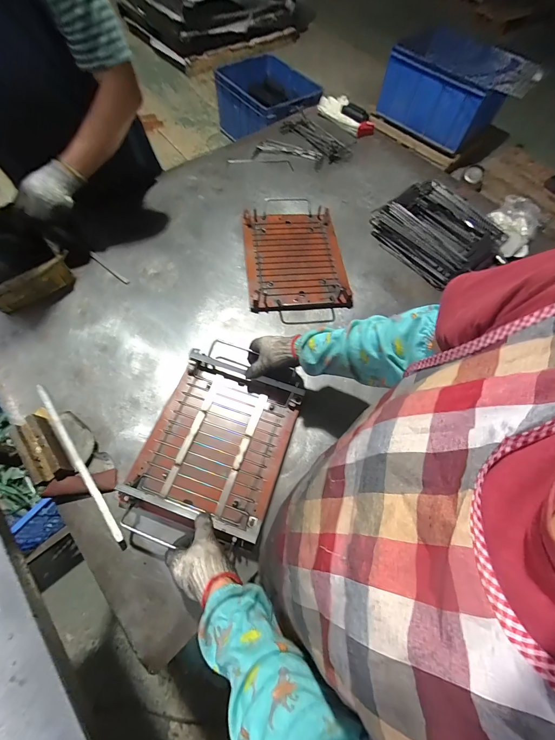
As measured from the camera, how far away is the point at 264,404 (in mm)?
609

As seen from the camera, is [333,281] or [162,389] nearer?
[162,389]

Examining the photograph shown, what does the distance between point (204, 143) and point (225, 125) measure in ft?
0.586

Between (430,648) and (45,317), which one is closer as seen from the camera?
(430,648)

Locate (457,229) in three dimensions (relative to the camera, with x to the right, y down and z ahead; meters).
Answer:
(0.485, -0.380, 0.839)

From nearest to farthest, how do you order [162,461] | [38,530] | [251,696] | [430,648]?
[430,648]
[251,696]
[162,461]
[38,530]

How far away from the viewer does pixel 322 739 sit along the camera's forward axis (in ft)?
0.789

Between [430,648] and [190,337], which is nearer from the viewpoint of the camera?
[430,648]

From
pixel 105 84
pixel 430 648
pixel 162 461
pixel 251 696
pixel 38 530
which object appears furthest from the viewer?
pixel 38 530

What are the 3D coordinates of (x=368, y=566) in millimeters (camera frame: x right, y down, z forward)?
(59, 127, 202)

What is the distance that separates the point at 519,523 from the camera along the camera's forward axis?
163 millimetres

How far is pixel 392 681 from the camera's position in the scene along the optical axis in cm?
16.3

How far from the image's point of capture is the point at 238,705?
0.289 m

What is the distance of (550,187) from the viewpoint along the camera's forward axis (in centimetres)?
195.5

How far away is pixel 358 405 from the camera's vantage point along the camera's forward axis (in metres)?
0.654

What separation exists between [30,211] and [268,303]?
0.522 m

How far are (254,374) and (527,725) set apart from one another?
0.506 metres

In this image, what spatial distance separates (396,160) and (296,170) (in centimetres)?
32.7

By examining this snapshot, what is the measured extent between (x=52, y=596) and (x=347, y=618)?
131.5 centimetres

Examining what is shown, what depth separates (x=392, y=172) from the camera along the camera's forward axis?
974 mm

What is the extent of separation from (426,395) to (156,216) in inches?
34.22

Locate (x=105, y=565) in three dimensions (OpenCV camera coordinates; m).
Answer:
(-0.274, 0.312, 0.496)

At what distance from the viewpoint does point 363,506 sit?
0.238 meters
